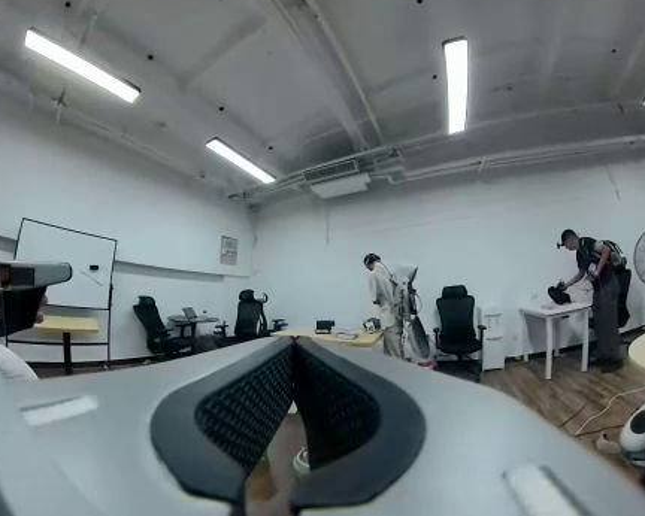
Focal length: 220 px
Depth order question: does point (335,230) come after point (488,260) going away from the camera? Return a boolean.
True
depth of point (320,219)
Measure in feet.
~14 feet
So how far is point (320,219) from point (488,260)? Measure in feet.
~10 feet
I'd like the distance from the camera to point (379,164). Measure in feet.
~11 feet
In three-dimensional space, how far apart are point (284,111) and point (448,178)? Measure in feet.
~9 feet
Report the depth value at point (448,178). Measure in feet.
~11 feet
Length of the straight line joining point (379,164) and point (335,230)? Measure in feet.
~5 feet
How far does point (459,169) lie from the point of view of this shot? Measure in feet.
~9 feet
